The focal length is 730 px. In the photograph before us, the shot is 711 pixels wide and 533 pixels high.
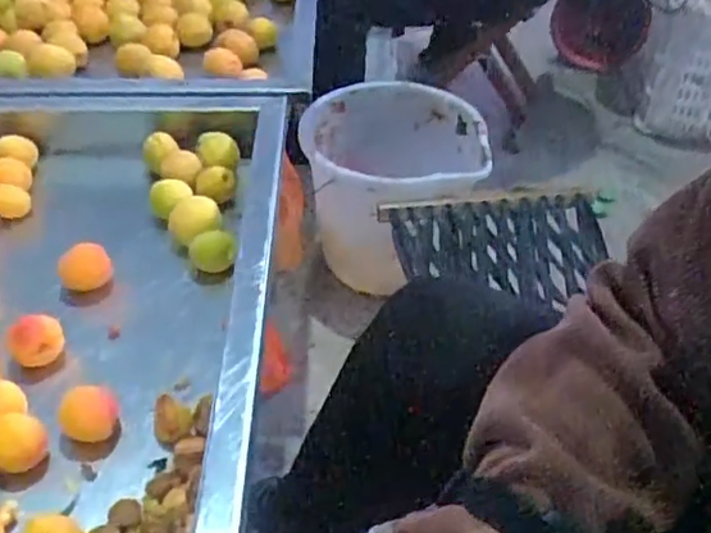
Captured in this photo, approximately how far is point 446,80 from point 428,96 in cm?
25.8

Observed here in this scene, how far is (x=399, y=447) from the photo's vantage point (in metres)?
0.803

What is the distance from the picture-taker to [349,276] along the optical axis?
1162 millimetres

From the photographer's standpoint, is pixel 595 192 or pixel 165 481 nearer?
pixel 165 481

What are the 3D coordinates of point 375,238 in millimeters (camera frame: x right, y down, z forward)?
(30, -40, 1054)

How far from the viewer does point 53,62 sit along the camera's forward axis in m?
0.843

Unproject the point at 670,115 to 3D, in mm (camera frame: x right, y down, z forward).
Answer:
(601, -287, 1382)

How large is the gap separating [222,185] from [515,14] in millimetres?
814

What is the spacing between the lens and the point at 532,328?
31.87 inches

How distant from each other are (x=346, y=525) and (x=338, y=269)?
0.482m

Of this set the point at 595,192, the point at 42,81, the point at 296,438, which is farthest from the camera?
the point at 595,192

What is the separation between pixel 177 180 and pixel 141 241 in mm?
67

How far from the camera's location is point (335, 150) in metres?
1.070

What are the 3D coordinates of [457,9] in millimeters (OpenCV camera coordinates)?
(174, -436, 1236)

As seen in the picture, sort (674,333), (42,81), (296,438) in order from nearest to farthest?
(674,333) < (42,81) < (296,438)

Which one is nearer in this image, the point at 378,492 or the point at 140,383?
the point at 140,383

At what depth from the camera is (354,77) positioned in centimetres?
136.5

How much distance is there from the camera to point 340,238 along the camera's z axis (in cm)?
110.7

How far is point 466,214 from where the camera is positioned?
89.4 cm

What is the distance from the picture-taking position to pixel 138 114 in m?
0.735

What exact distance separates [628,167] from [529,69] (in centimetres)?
27.2

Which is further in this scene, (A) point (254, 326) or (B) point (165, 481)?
(A) point (254, 326)

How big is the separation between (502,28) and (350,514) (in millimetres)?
900
